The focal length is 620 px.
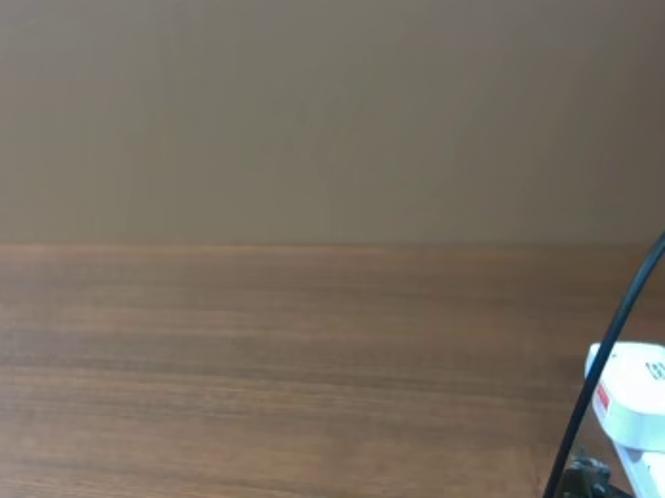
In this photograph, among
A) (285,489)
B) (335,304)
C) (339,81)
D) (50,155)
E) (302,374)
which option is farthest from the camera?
(50,155)

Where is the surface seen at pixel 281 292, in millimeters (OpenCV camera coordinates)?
(-46, 39, 548)

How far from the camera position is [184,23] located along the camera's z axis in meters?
0.564

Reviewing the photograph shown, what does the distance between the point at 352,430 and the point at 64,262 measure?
39.0 cm

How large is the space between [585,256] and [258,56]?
0.353 meters

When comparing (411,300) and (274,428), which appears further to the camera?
(411,300)

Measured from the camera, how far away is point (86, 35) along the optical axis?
57.1cm

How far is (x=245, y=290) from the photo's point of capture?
55.3 cm

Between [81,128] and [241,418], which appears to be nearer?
[241,418]

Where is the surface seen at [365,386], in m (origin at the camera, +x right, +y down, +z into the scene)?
(0.021, 0.093, 0.423)

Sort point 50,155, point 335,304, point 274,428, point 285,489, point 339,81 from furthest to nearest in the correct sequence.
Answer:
point 50,155 → point 339,81 → point 335,304 → point 274,428 → point 285,489

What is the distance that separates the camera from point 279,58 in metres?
0.573

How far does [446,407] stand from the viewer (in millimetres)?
402

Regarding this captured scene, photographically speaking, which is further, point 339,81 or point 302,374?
point 339,81

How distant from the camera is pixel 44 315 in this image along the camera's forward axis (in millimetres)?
517

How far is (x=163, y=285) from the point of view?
1.850 ft

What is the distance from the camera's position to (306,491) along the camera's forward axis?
33.5cm

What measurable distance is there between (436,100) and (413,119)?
0.085 ft

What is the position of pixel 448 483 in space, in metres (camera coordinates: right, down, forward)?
(0.062, 0.128, 0.341)

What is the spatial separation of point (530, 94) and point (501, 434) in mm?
324

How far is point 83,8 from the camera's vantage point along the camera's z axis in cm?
56.2

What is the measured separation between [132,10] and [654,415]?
515 mm

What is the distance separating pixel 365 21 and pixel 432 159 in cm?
14.0
